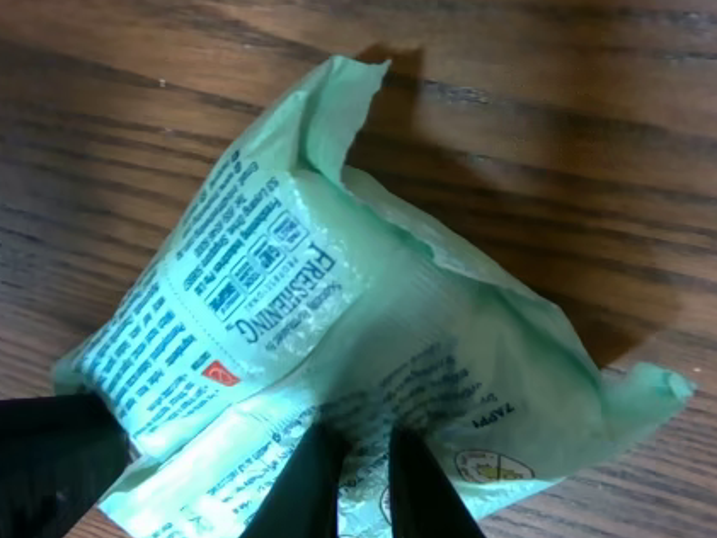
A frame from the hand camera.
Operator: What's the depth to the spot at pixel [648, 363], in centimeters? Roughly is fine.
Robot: 9 centimeters, roughly.
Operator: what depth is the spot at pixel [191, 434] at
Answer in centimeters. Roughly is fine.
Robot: The spot at pixel [191, 434] sits about 10 centimeters away.
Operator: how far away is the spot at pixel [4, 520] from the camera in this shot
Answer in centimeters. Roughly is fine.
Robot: Depth: 10 centimeters.
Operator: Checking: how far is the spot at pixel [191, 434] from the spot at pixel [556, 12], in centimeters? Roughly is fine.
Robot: About 9 centimeters.
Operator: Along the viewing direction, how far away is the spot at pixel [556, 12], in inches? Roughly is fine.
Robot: 3 inches or so.
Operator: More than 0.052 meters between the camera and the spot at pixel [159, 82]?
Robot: yes
